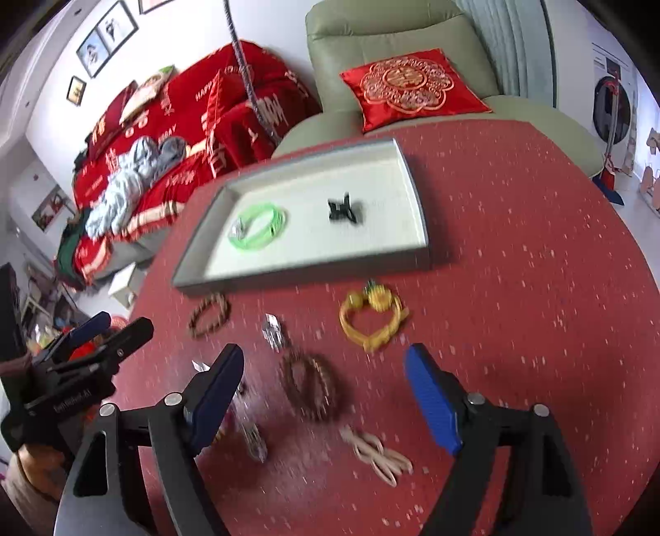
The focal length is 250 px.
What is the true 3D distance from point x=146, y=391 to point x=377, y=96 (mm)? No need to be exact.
about 893 millimeters
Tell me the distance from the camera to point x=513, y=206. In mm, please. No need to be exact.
about 218 millimeters
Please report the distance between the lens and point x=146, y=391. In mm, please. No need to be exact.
about 241 millimeters
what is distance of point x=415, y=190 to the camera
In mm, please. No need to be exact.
about 231 millimeters
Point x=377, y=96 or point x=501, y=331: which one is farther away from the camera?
point x=377, y=96
